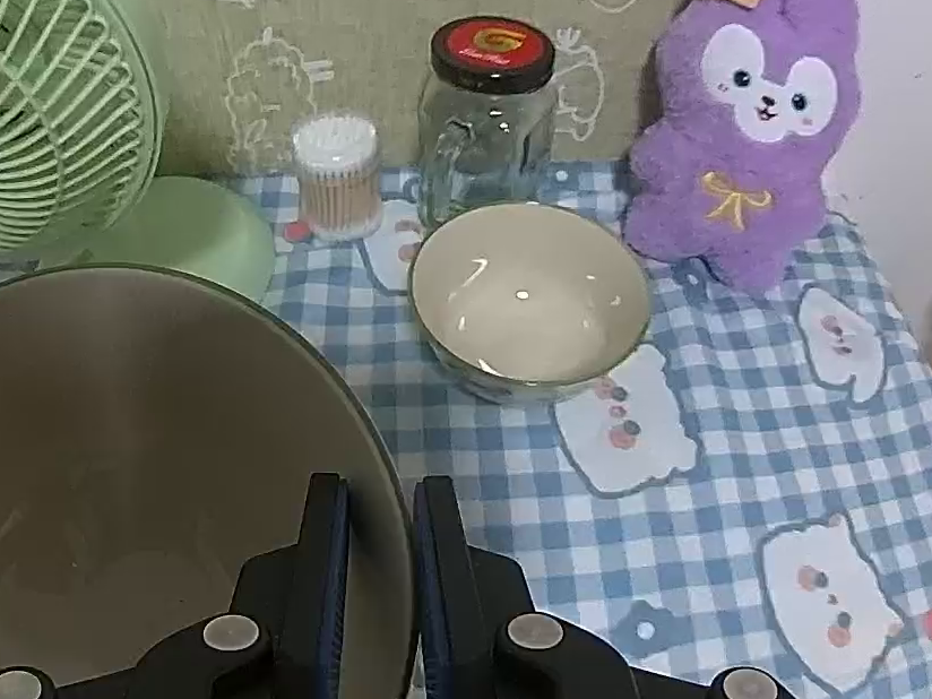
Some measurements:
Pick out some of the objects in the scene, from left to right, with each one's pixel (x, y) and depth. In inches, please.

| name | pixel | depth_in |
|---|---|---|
| cotton swab container | [337, 155] | 16.5 |
| glass jar | [488, 98] | 14.3 |

